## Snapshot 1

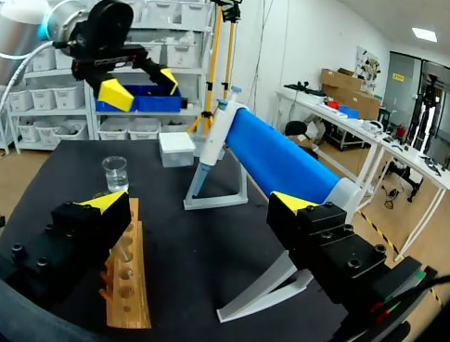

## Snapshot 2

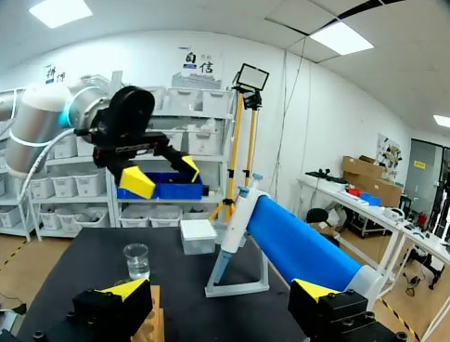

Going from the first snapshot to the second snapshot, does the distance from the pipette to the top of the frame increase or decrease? Increase.
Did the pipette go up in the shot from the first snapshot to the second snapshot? No.
